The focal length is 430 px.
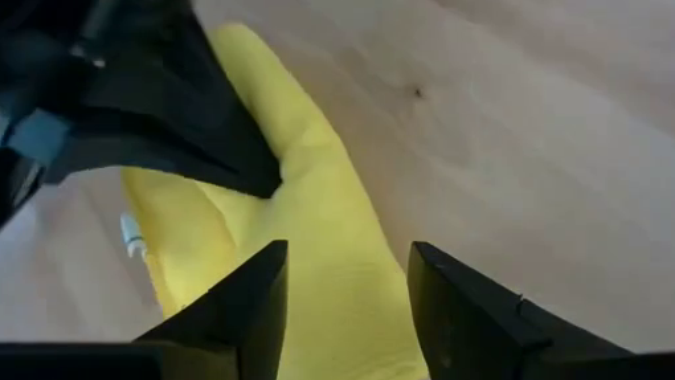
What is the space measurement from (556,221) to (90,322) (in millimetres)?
231

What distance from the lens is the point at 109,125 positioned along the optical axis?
0.13 m

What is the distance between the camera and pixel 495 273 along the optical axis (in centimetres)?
13.8

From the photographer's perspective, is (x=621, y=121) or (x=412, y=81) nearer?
(x=621, y=121)

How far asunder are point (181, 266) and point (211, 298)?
107 mm

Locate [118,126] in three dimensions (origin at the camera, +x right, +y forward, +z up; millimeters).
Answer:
(-71, 134, 21)

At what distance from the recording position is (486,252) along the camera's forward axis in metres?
0.14

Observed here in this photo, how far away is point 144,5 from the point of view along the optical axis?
12.5 centimetres

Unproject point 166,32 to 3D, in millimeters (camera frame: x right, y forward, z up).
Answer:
(-55, 132, 50)

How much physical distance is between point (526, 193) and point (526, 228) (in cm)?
1.1

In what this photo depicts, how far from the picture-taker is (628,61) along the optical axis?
0.424ft

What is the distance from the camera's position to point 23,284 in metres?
0.26

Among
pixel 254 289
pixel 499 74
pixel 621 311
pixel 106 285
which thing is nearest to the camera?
pixel 254 289

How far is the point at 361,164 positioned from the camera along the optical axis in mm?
164

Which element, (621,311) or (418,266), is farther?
(621,311)

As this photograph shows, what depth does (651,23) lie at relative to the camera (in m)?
0.13

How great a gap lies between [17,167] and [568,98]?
0.19m

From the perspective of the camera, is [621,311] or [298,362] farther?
[298,362]

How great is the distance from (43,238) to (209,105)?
0.19 metres

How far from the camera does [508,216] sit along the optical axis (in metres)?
0.14

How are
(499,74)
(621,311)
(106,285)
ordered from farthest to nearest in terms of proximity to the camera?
(106,285)
(499,74)
(621,311)

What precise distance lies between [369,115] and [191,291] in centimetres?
9.9

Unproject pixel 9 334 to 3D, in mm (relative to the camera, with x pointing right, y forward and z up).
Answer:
(-212, 264, -93)
